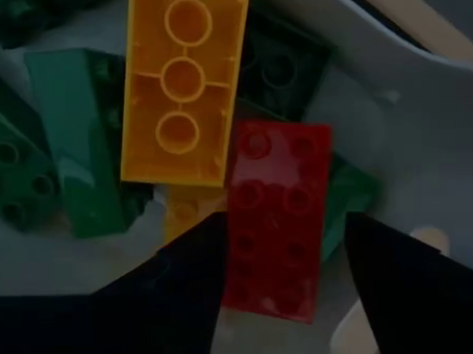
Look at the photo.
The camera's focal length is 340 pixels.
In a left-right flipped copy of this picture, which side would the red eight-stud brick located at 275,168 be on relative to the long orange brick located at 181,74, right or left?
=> left
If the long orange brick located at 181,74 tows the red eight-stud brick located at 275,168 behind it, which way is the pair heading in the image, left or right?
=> left
